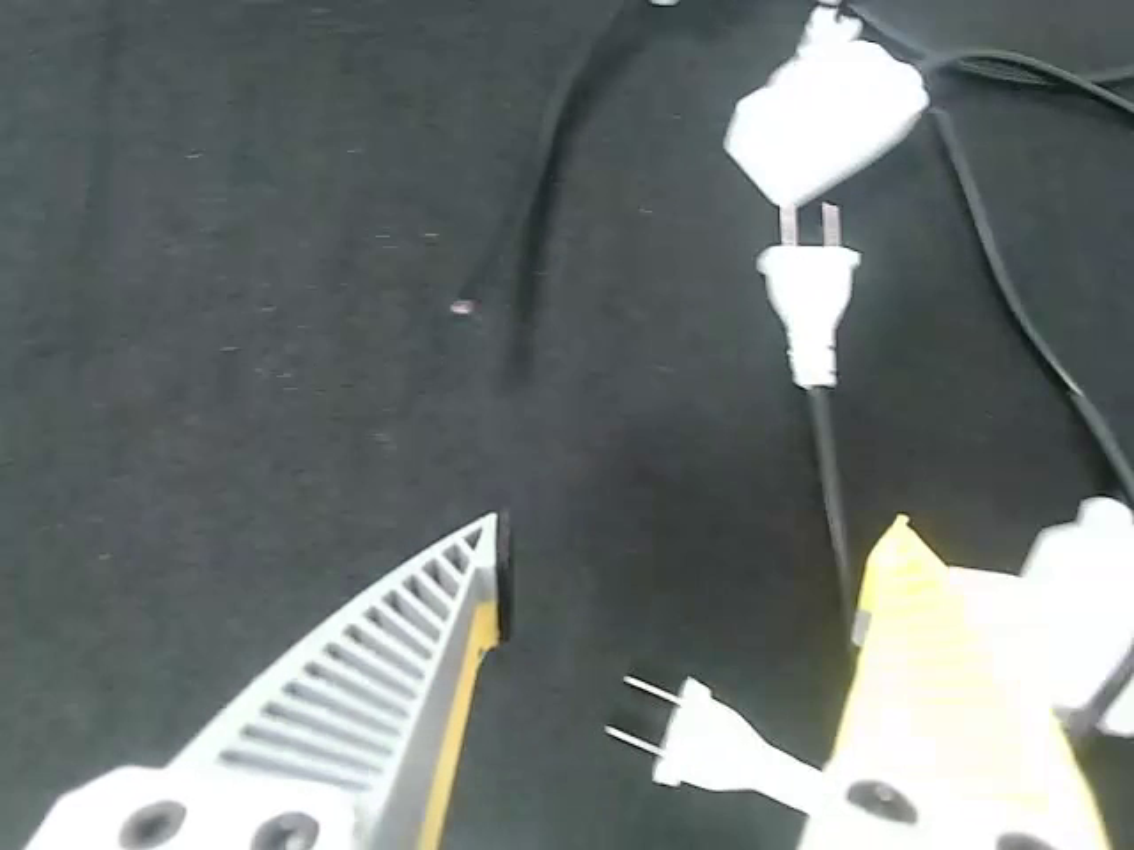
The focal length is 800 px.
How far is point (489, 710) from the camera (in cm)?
19.9
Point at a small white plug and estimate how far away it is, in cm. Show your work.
Location: (808, 275)
Opposite edges: (774, 308), (852, 283)
Size in the image = √((852 - 774)² + (308 - 283)²) = 82 px
Physical size ≈ 2.3 cm
Distance = focal length · physical size / size in the image = 800 · 2.3 / 82 = 22.4 cm
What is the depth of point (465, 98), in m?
0.245
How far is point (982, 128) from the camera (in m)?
0.258
